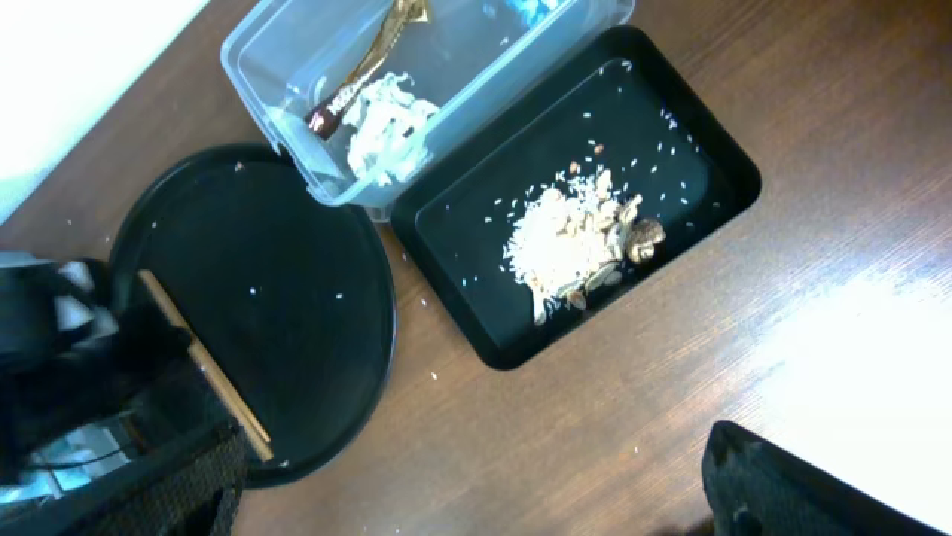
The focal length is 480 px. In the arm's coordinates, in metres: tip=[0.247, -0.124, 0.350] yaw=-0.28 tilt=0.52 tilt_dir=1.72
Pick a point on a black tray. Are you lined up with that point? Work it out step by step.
Black tray: at (619, 87)
Where the gripper would land: (564, 322)
Gap right in the image ≈ 0.049 m
Gap up in the image ≈ 0.212 m
Image right, in the arm's axes = (cos(yaw), sin(yaw)) = (cos(-0.28), sin(-0.28)) = (0.961, -0.276)
Image up, in the arm's axes = (-sin(yaw), cos(yaw)) = (0.276, 0.961)
Move = gap right · image right + gap up · image up = 0.049 · (0.961, -0.276) + 0.212 · (0.276, 0.961) = (0.106, 0.190) m
Target = tip + move = (0.247, -0.124) + (0.106, 0.190) = (0.353, 0.066) m
Distance to move = √(0.106² + 0.190²) = 0.218 m
Lined up (within 0.02 m)? 0.218 ≥ 0.02, so no
